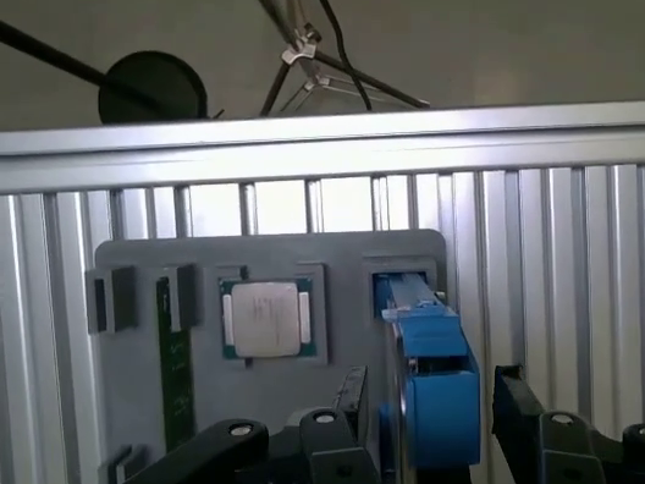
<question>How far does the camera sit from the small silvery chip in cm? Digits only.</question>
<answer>26.8</answer>
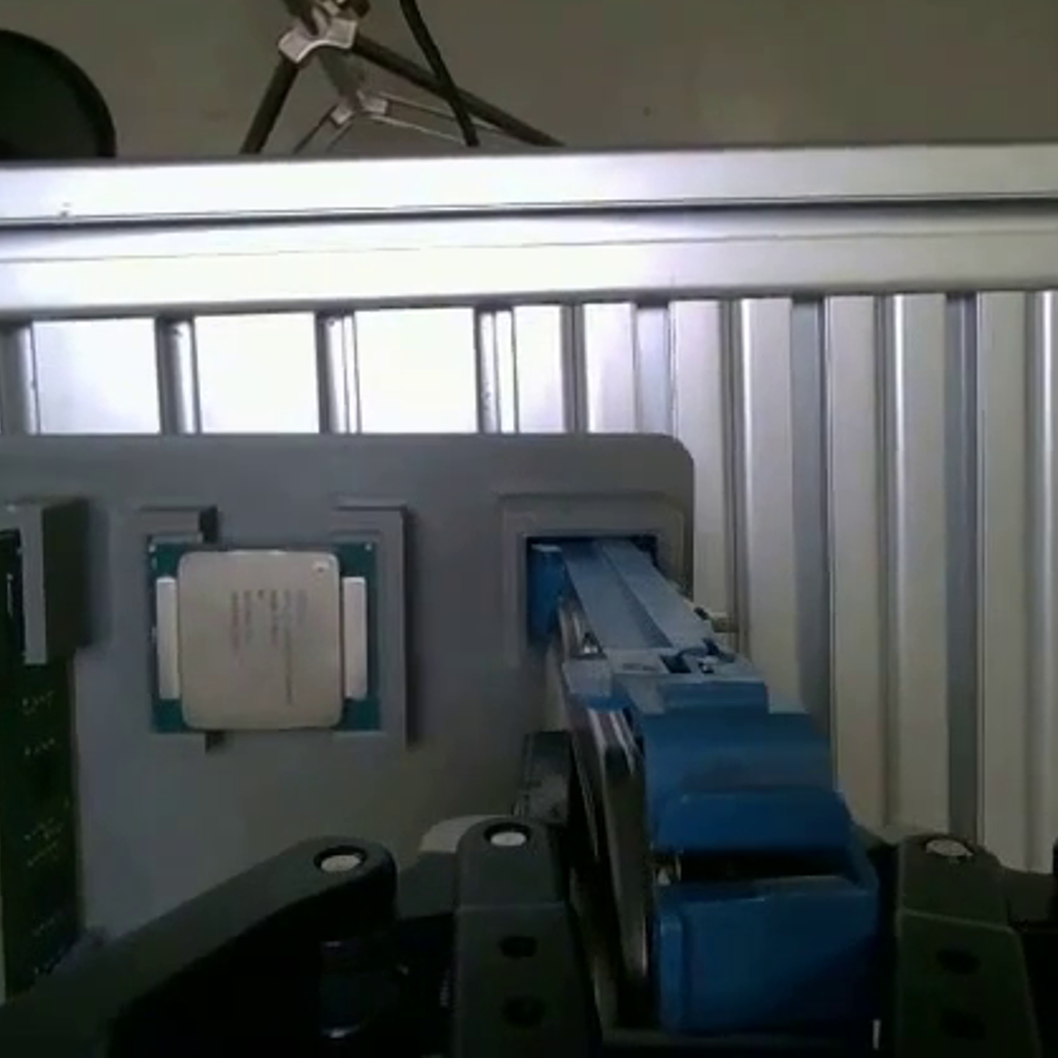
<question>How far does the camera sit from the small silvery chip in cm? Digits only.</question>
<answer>22.9</answer>
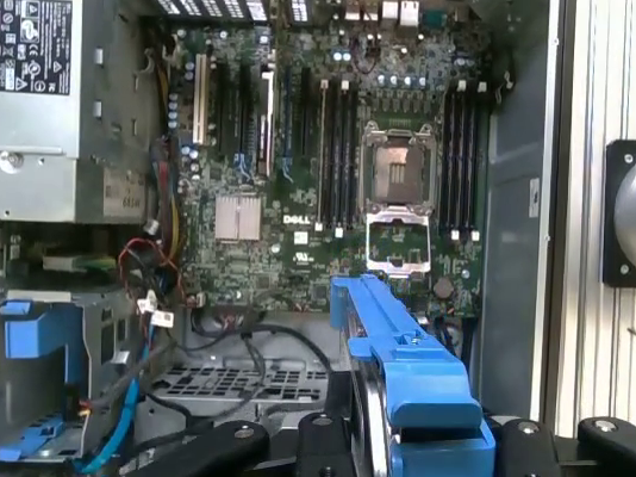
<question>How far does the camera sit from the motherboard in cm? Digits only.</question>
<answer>46.6</answer>
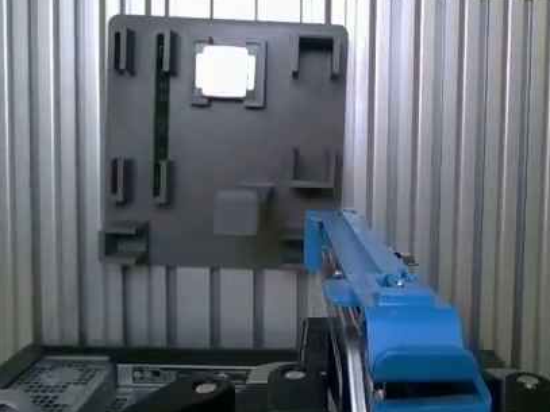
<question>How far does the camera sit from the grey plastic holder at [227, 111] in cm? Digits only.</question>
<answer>46.0</answer>
